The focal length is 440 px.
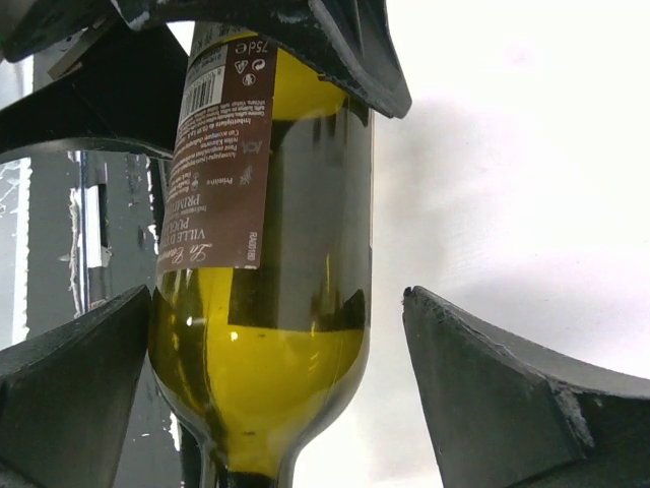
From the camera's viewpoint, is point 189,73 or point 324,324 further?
point 189,73

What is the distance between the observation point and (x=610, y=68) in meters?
0.255

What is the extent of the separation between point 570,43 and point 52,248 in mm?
370

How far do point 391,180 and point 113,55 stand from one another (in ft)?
0.537

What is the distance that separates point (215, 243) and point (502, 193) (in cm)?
18.0

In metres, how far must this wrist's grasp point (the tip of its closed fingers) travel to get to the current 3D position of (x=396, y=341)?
0.107

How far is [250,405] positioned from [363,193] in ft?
0.238

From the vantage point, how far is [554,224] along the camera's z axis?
0.770 ft

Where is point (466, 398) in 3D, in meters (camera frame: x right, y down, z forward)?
(0.032, 0.035, 0.104)

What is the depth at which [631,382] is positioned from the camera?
0.076m

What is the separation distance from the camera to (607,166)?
23.8 centimetres

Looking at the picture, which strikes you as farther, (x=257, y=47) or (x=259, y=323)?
(x=257, y=47)

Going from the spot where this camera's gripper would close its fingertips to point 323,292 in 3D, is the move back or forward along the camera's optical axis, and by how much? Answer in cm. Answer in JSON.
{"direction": "back", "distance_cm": 2.7}

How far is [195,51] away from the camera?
153mm

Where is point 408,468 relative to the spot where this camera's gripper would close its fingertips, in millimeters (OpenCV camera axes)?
(56, 90, 65)

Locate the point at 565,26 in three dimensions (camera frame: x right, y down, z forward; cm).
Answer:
(14.0, -12.7, 27.1)

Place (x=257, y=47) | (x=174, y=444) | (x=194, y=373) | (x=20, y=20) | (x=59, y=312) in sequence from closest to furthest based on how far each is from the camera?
(x=20, y=20) → (x=194, y=373) → (x=257, y=47) → (x=174, y=444) → (x=59, y=312)

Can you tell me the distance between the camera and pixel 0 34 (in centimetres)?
9.0

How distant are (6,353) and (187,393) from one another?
4.4 centimetres

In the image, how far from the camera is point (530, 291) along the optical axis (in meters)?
0.227

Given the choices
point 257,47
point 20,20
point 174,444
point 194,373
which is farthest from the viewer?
point 174,444

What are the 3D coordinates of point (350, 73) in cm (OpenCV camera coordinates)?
(0.7, -5.1, 13.2)

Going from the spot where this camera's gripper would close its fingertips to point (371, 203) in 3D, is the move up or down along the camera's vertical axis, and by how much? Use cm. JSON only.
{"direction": "up", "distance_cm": 3.1}

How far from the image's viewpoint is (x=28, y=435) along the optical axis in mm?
72

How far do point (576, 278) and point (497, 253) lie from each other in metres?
0.037

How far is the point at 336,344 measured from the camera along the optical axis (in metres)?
0.120

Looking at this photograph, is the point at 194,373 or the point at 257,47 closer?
the point at 194,373
